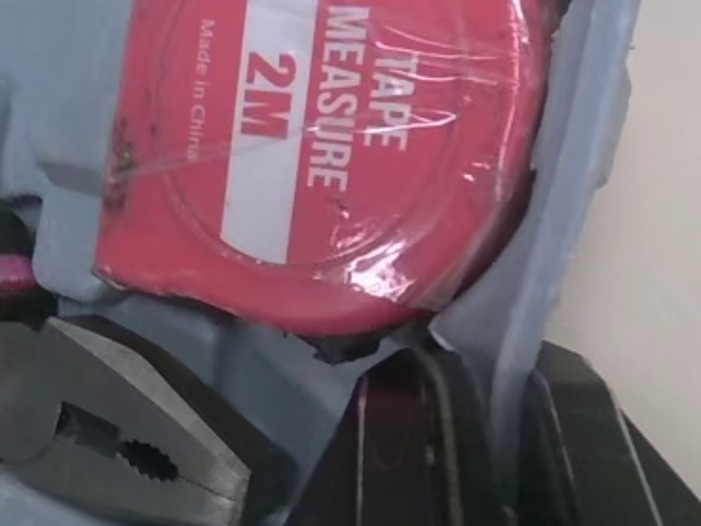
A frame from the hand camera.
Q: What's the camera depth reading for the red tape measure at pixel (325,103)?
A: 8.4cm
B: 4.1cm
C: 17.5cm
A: A
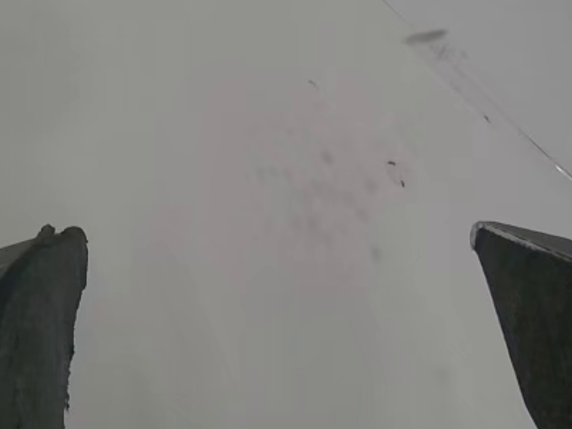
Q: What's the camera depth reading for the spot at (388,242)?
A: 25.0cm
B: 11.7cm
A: A
